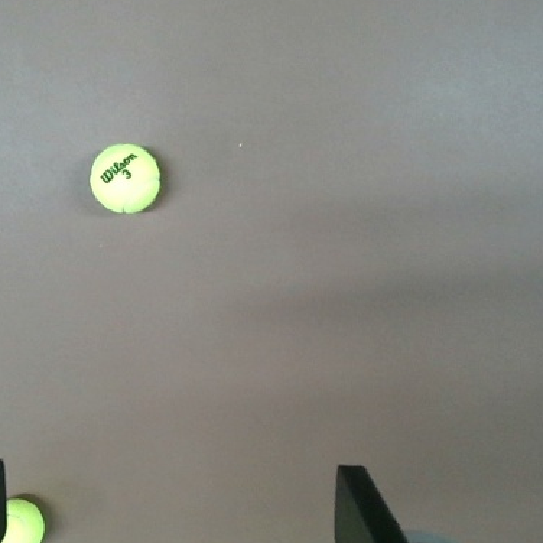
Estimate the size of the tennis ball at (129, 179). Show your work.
Real size ≈ 6.7 cm
Edges: (90, 179), (159, 179)
Apparent size = 159 − 90 = 69 px
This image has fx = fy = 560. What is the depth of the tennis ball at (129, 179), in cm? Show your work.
Distance from the camera = focal length × real size ÷ apparent size = 560 × 6.7 ÷ 69 = 54.4 cm
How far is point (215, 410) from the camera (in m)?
0.65
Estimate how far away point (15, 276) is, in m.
0.61
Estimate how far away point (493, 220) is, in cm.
60.5
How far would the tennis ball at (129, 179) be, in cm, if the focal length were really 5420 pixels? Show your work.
Distance from the camera = focal length × real size ÷ apparent size = 5420 × 6.7 ÷ 69 = 526.3 cm
